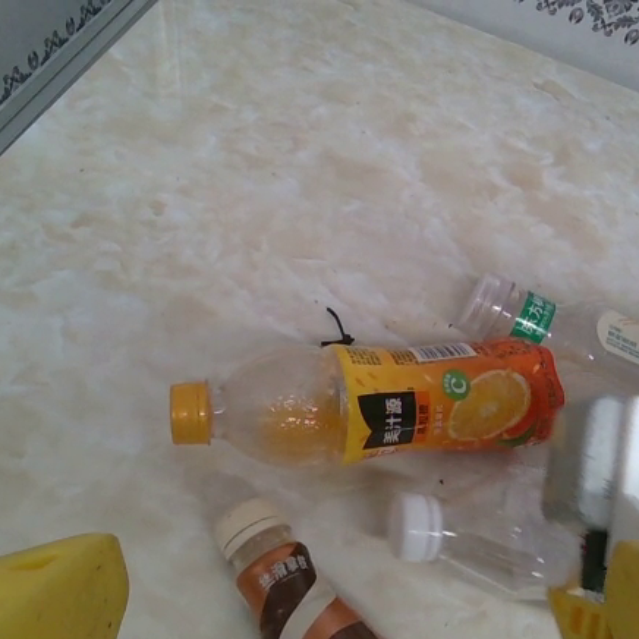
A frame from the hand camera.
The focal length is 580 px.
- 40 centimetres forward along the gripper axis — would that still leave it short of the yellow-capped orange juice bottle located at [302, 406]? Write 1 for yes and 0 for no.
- 0
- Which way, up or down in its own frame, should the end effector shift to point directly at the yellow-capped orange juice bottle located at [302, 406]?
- Down.
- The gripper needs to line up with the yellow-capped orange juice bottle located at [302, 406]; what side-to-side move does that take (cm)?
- 3.1 centimetres to the left.
